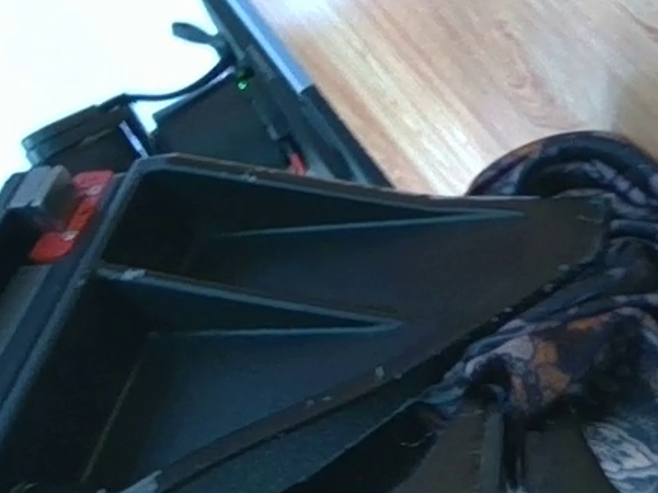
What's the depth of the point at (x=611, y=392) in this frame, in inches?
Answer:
Roughly 5.3 in
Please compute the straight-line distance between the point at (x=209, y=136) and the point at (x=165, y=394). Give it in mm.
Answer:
Roughly 389 mm
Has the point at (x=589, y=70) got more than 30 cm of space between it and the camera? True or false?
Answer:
False
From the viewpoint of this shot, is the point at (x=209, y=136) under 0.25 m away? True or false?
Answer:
False
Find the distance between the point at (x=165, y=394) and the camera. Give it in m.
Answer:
Roughly 0.158 m
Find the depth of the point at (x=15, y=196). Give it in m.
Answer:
Roughly 0.178 m
